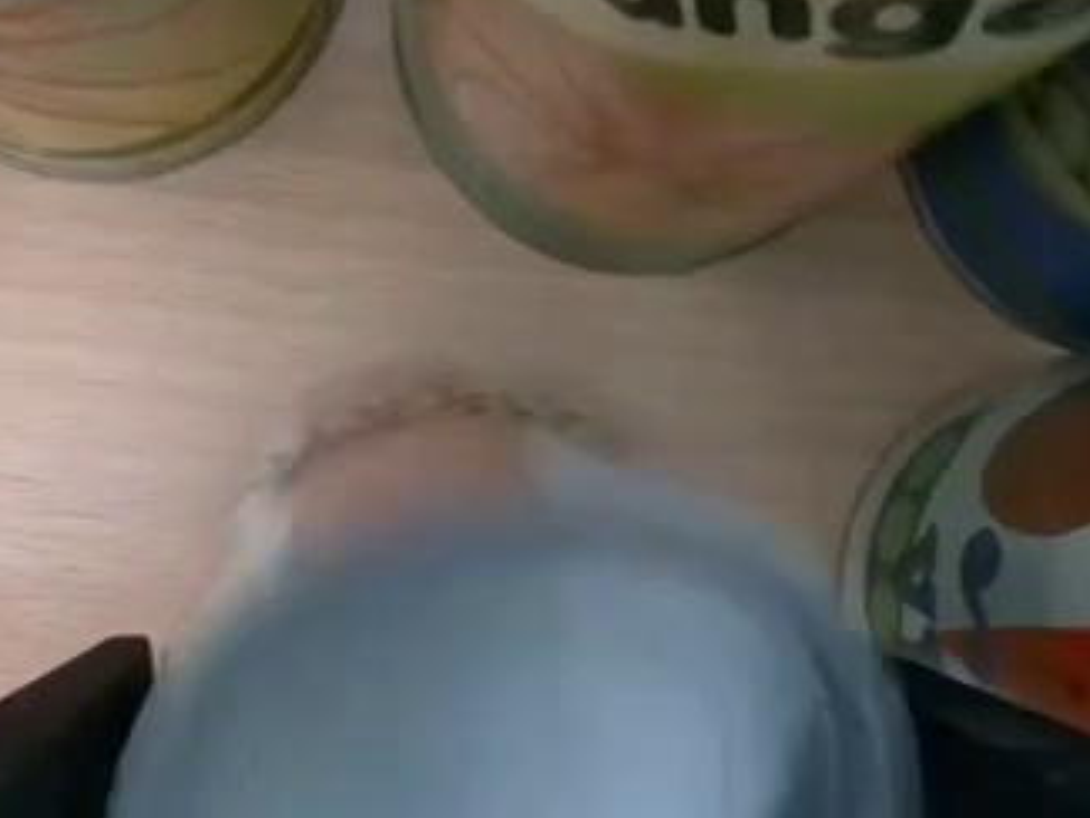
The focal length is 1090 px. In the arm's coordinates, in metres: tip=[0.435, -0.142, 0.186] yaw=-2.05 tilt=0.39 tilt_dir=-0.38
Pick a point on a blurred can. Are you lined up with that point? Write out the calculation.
Blurred can: pixel (508, 786)
Going straight down, the gripper lands at: (494, 672)
Offset right in the picture ~ 0.000 m
Offset up in the picture ~ -0.006 m
Picture right, in the arm's axes = (cos(yaw), sin(yaw)) = (cos(-2.05), sin(-2.05)) = (-0.461, -0.887)
Picture up, in the arm's axes = (-sin(yaw), cos(yaw)) = (0.887, -0.461)
Move = offset right * picture right + offset up * picture up = 0.000 * (-0.461, -0.887) + (-0.006) * (0.887, -0.461) = (-0.005, 0.003) m
New position = tip + move = (0.435, -0.142) + (-0.005, 0.003) = (0.430, -0.139) m
Length of the move = sqrt((-0.005)**2 + 0.003**2) = 0.006 m
Lined up (within 0.02 m)? 0.006 < 0.02, so yes
